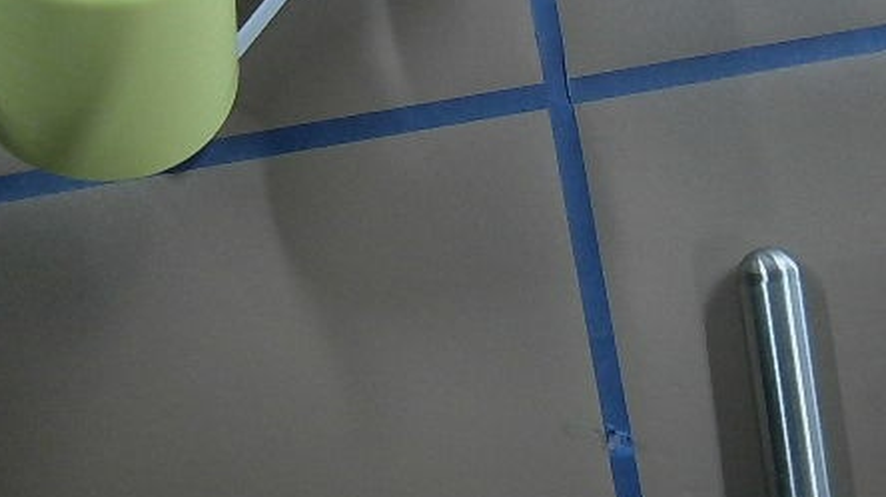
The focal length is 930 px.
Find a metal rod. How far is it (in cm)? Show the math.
Position in the image: (779, 328)
Opposite edges: (777, 488), (829, 481)
Size in pixels = √((829 − 777)² + (488 − 481)²) = 52 px
Actual size ≈ 1.9 cm
Depth = focal length × actual size / size in pixels = 930 × 1.9 / 52 = 34.0 cm
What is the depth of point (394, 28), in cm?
34.8
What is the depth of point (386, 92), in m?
0.348
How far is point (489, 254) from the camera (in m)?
0.349
